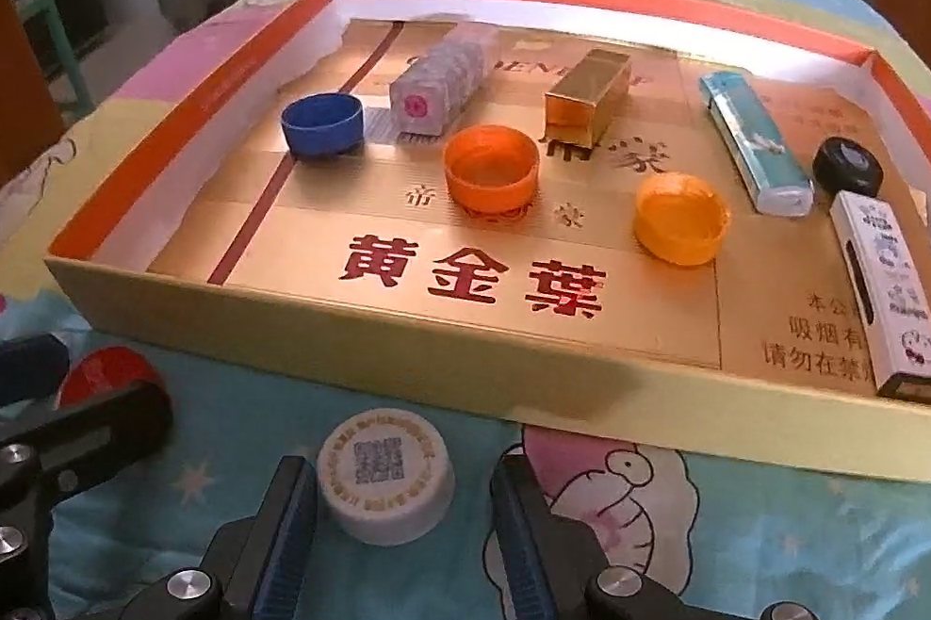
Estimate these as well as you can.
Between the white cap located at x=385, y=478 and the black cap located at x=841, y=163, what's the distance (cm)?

19.5 centimetres.

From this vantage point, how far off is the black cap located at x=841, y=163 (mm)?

167 millimetres.

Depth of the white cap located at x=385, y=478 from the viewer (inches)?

4.6 inches.

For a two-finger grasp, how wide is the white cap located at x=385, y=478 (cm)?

2.8 centimetres.

